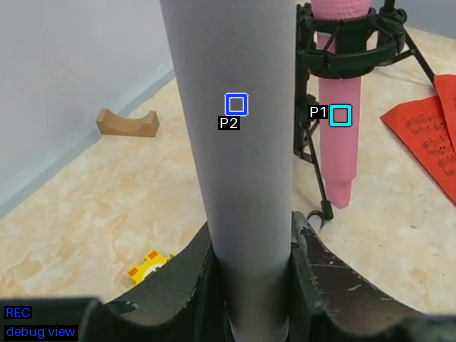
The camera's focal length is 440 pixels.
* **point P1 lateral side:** right
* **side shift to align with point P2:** left by 0.3 centimetres
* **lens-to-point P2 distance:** 6.6 centimetres
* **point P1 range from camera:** 35.3 centimetres
